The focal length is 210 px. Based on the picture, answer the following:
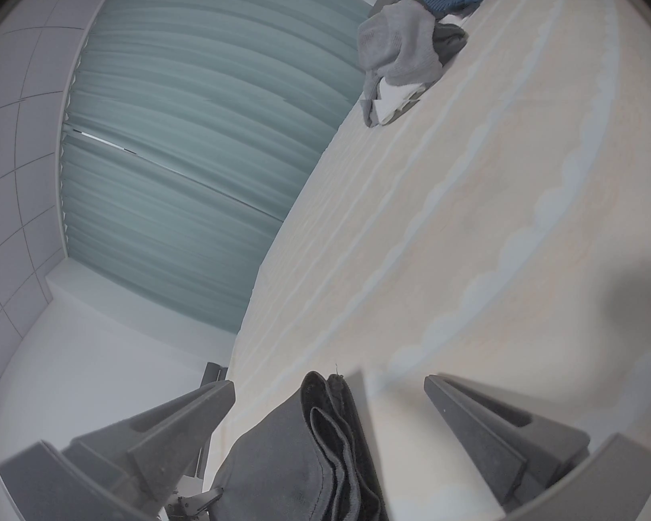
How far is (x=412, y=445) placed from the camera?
0.233ft

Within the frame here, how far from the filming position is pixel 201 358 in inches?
75.07

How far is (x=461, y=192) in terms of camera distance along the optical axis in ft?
0.39

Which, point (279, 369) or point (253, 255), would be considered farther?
point (253, 255)

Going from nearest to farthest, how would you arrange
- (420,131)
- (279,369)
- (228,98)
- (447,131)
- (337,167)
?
(447,131), (420,131), (279,369), (337,167), (228,98)

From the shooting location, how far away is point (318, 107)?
121.1 centimetres

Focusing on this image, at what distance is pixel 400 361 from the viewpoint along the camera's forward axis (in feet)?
0.34

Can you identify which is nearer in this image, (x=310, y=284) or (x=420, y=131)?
(x=420, y=131)

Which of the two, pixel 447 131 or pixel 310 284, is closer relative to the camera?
pixel 447 131

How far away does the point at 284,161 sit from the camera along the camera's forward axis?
139.4 cm

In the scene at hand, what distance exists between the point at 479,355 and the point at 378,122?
0.41 m

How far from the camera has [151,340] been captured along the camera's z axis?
5.636 ft

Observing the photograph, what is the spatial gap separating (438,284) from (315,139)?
1485mm

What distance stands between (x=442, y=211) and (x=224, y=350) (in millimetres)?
2586

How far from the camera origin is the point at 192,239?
165.1 cm

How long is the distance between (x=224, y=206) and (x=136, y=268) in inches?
52.49

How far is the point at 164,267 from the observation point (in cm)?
177.7

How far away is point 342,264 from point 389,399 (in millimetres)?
154

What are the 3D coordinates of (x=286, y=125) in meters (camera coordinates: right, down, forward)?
(-0.262, -0.909, 1.264)

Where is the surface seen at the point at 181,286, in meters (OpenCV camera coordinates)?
(-1.518, 0.250, 1.913)

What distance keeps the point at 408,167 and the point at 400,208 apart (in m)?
0.05

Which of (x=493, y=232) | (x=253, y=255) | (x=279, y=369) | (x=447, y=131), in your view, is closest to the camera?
(x=493, y=232)

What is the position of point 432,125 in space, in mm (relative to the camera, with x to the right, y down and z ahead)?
(109, -140, 179)
